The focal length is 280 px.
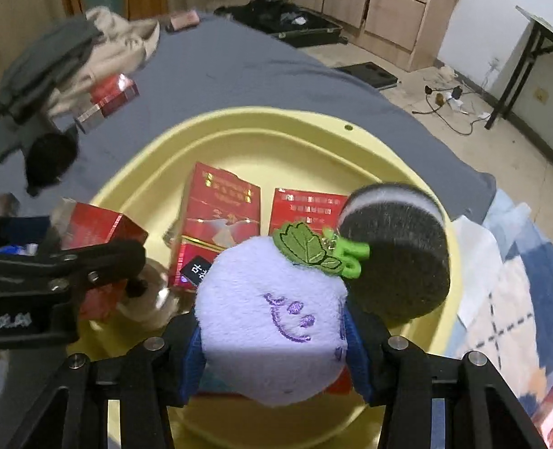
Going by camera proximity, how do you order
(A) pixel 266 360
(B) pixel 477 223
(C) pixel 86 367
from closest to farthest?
1. (C) pixel 86 367
2. (A) pixel 266 360
3. (B) pixel 477 223

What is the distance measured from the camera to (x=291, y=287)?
0.106 meters

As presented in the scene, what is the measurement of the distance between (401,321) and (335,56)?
1.577m

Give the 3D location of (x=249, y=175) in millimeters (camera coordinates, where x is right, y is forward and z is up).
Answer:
(-24, 246, 44)

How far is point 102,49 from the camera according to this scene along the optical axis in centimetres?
30.6

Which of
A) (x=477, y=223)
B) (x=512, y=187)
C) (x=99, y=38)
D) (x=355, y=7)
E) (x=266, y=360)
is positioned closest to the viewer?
(x=266, y=360)

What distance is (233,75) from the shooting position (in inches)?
13.02

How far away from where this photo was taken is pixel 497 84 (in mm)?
1167

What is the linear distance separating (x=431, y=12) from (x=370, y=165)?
5.117 feet

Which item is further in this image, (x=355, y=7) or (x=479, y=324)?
(x=355, y=7)

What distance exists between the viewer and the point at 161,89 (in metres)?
0.322

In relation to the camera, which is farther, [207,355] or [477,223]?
[477,223]

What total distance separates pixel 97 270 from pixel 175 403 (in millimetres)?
74

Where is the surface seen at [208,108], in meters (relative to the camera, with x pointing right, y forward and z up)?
(-0.079, 0.298, 0.133)

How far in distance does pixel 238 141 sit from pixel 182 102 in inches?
4.62

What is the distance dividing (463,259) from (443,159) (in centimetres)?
12.7

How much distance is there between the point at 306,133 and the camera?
237mm

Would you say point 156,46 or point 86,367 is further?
point 156,46

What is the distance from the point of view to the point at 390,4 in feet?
3.609

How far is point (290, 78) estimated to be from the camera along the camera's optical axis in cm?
32.6

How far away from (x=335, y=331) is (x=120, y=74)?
0.423 meters

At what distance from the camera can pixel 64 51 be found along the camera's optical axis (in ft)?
0.892

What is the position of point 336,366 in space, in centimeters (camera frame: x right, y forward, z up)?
(2.3, 9.5, -5.4)
